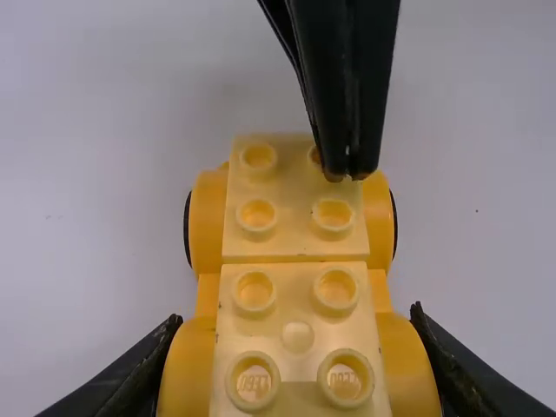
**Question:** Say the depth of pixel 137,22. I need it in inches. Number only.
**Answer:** 8

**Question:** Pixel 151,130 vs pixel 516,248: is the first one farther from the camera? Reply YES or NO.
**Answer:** YES.

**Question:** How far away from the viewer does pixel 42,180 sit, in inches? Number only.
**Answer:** 5

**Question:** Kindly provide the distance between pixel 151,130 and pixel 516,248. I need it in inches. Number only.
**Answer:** 6

